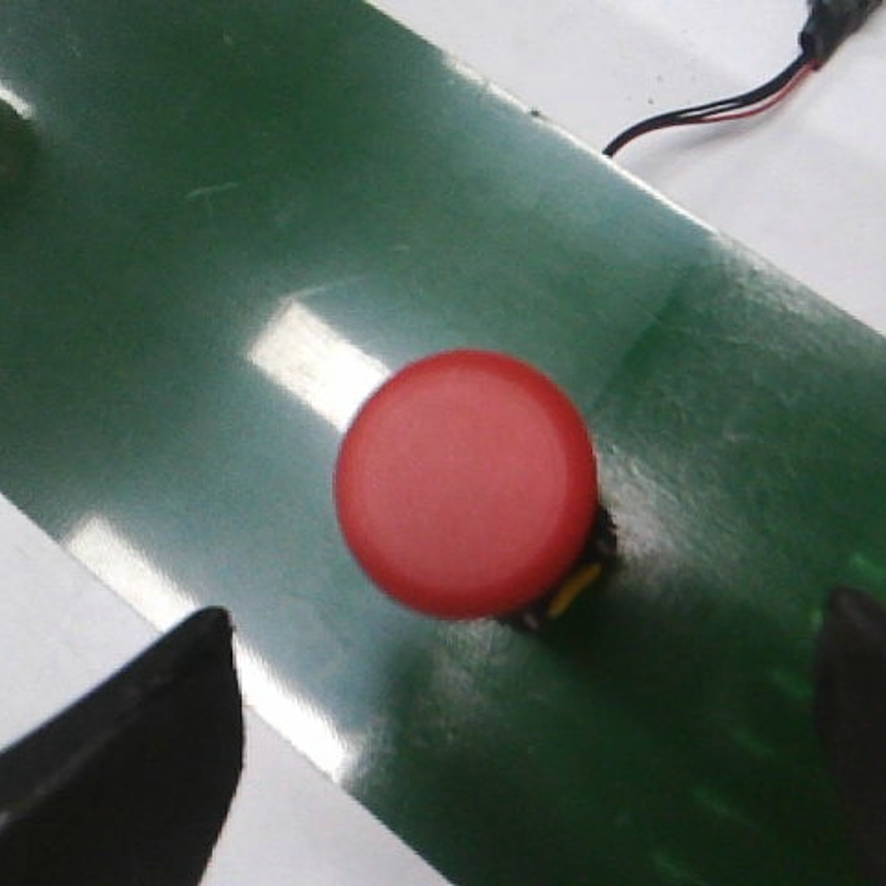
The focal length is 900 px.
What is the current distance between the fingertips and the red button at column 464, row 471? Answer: About 1.1 in
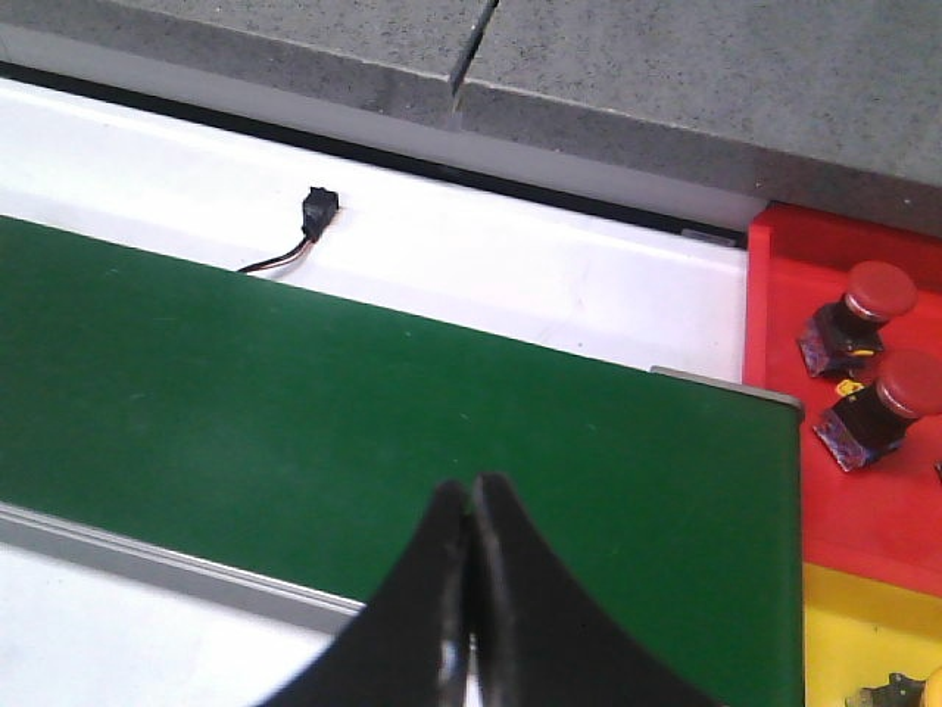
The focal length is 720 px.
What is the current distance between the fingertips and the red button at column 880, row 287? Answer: About 14.1 in
